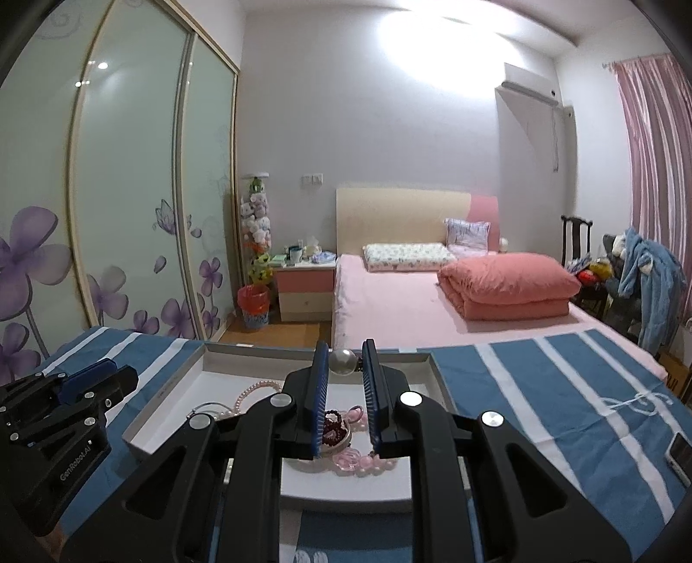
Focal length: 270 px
Looking at this photo, is the surface at (495, 318) or the surface at (460, 235) farther from where the picture was taken? Tell me briefly. -> Probably the surface at (460, 235).
Measure the surface at (335, 309) to the surface at (302, 324), straight line. Roughly is fine. Answer in a sentence. -> I'd say 0.8 m.
Please verify whether the lens is less than 2.1 m from the surface at (479, 271). Reply YES or NO. -> YES
